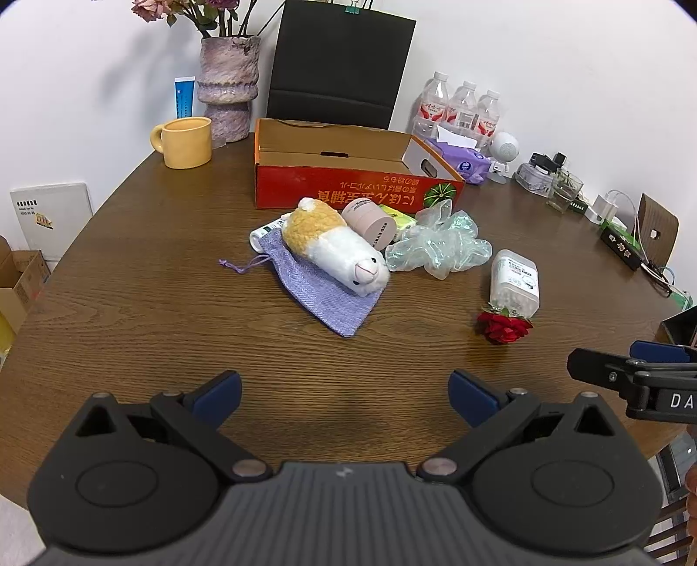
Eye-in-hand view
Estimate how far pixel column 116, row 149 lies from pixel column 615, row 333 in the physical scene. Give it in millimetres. 1221 millimetres
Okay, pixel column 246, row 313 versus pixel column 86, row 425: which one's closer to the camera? Pixel column 86, row 425
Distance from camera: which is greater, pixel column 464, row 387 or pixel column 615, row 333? Pixel column 615, row 333
